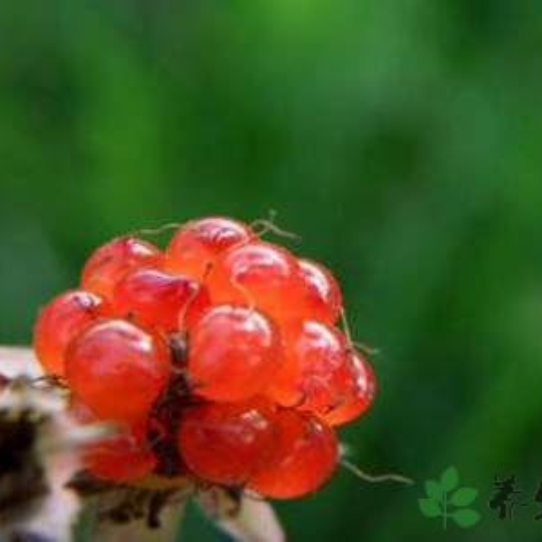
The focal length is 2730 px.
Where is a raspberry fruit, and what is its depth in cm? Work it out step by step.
Pixel: (208, 362)
Edge pixels: (42, 311), (367, 405)
Apparent size = √((367 − 42)² + (405 − 311)²) = 338 px
Real size ≈ 1.3 cm
Depth = focal length × real size / apparent size = 2730 × 1.3 / 338 = 10.5 cm
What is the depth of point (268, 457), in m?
0.105
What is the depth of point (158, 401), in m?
0.104
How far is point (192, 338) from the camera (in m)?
0.105
